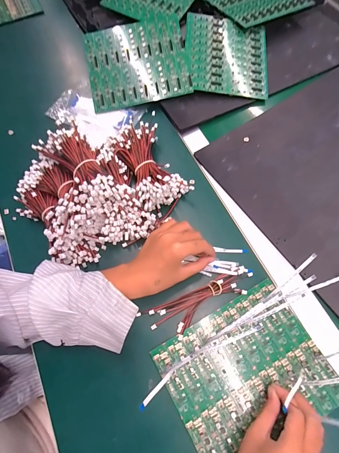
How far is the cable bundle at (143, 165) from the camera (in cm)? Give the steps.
Endpoints: (121, 131), (173, 209)
Actual span ≈ 16.2 cm
Apparent span = √((173 - 121)² + (209 - 131)²) = 94 px
Focal length ≈ 260 px
Distance = focal length · actual span / apparent span = 260 · 16.2 / 94 = 44.8 cm
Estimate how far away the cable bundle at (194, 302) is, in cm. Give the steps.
Endpoints: (137, 316), (251, 272)
Actual span ≈ 17.4 cm
Apparent span = √((251 - 137)² + (316 - 272)²) = 122 px
Distance = focal length · actual span / apparent span = 260 · 17.4 / 122 = 37.1 cm
